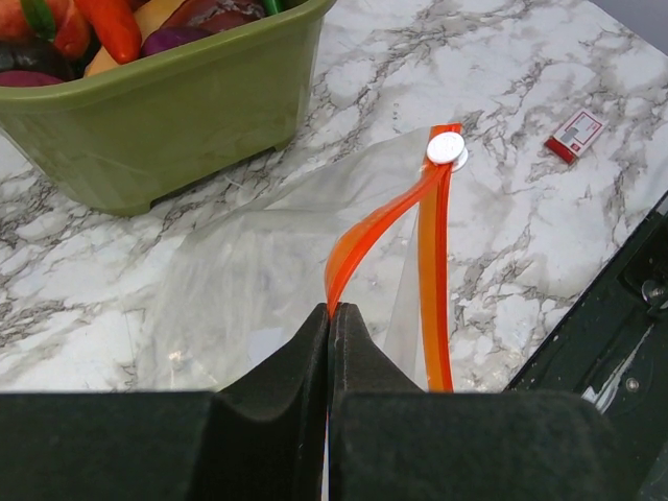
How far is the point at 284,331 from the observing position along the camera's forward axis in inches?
14.80

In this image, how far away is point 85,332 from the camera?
0.360 meters

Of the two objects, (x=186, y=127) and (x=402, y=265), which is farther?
(x=402, y=265)

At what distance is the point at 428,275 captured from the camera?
0.198m

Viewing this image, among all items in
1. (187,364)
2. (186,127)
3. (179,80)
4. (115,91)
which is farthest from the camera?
(187,364)

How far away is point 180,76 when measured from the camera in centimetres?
28.6

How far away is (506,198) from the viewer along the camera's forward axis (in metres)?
0.457

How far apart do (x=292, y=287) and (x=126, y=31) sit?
0.734ft

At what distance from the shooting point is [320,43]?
525mm

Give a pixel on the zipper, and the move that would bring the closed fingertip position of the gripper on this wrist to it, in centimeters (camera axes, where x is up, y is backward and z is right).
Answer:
(433, 271), offset (1.1, -4.6, 4.3)

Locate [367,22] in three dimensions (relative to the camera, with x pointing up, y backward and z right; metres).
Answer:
(0.277, -0.548, 0.042)

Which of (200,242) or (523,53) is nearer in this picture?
(200,242)

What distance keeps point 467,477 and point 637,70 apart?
0.709m

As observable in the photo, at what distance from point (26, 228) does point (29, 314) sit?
0.079 meters

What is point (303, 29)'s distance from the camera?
0.317m

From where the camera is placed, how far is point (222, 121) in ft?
1.150

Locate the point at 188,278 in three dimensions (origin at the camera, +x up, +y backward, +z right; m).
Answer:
(-0.024, -0.387, -0.122)

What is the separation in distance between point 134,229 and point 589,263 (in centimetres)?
42.9
